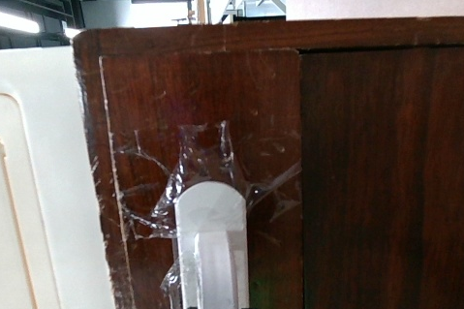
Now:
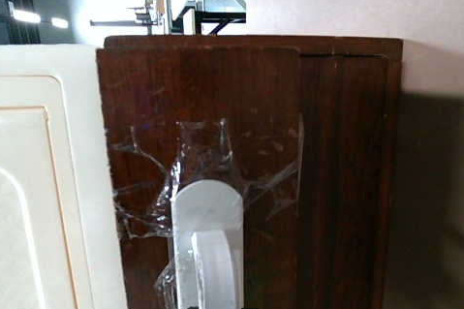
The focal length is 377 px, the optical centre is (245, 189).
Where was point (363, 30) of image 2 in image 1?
[450, 11]
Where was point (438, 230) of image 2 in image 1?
out of view
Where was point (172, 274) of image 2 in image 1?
moved
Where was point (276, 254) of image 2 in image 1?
moved
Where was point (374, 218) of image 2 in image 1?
out of view
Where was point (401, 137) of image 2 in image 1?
out of view
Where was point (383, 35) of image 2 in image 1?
out of view
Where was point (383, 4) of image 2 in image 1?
out of view
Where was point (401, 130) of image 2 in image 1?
out of view
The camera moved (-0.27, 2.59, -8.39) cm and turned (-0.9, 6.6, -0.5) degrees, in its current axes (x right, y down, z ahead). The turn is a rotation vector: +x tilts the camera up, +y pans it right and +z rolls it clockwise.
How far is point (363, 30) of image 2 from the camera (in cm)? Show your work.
In image 1: (450, 11)
Lens distortion: small
With the camera's turn undone = (450, 11) rotated by (0.9, -6.6, 0.5) degrees = (400, 15)
Parallax in x = 400 - 363 = 37 px
Pixels from centre = 400 - 245 = 155 px
Depth = (focal length × move right - pixels from centre × move ahead) / parallax = (377 × (-0.27) - 155 × (-8.39)) / 37 = (-101.79 - (-1300.45)) / 37 = 1198.66 / 37 = 32.4 cm
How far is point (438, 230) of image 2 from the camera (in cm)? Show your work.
In image 1: out of view, so can't triangulate
Estimated depth ≈ 25.9 cm
